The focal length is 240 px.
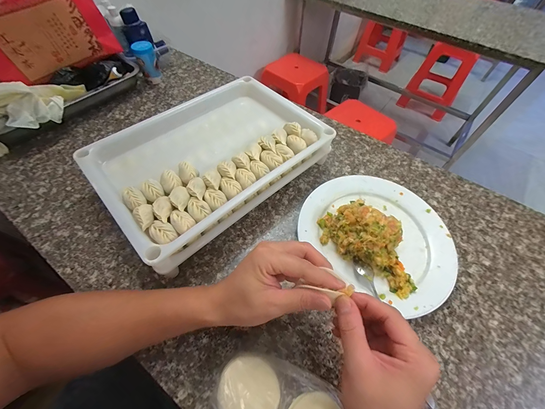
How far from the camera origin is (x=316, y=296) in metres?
0.242

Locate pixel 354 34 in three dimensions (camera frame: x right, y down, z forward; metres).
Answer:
(0.740, -1.540, 2.150)

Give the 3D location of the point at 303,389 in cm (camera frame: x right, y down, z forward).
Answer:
(3.8, 22.7, 29.1)

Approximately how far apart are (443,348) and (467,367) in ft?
0.102

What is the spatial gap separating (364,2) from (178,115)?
1121mm

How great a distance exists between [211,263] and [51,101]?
1.651 feet

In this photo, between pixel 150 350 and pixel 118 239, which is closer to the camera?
pixel 150 350

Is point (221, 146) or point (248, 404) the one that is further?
point (221, 146)

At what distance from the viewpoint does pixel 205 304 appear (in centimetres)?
26.6

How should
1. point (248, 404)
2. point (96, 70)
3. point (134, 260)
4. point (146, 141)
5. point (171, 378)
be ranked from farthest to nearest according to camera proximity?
point (96, 70) > point (146, 141) > point (134, 260) > point (171, 378) > point (248, 404)

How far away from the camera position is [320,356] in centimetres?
31.3

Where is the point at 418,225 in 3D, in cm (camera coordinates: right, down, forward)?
(25.5, 3.6, 41.3)

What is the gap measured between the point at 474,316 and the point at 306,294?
29.2 centimetres

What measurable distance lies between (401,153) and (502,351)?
38.1cm

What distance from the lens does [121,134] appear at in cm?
42.9

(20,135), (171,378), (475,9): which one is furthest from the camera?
(475,9)

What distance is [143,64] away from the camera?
623 millimetres

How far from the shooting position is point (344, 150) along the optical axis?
53.5 cm

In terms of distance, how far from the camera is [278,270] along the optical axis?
0.831ft

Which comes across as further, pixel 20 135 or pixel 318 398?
pixel 20 135

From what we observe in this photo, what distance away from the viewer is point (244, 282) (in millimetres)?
252

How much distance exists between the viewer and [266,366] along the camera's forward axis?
0.278m

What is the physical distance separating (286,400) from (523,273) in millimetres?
423
